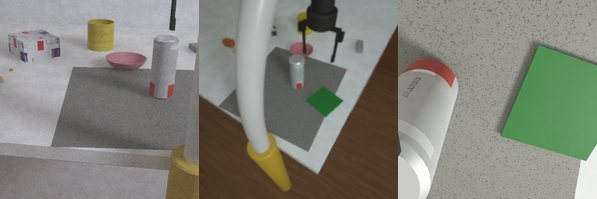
[request] Checking: how far is the can @ (x=416, y=124) from my camera right now?
A. 3 cm
B. 13 cm
C. 6 cm
[reply] B
[request] Checking: how far is the tile @ (x=564, y=104) from my camera right now?
A. 25 cm
B. 13 cm
[reply] A
[request] Checking: how far is the point at (x=417, y=41) from my camera right now?
A. 22 cm
B. 13 cm
[reply] A
[request] Checking: how far is the point at (x=413, y=121) from my camera right now?
A. 34 cm
B. 21 cm
C. 13 cm
[reply] C
[request] Checking: how far is the point at (x=588, y=2) from my camera right now?
A. 46 cm
B. 98 cm
C. 10 cm
D. 21 cm
[reply] D
[request] Checking: how far is the point at (x=454, y=78) from my camera right now?
A. 15 cm
B. 22 cm
[reply] B
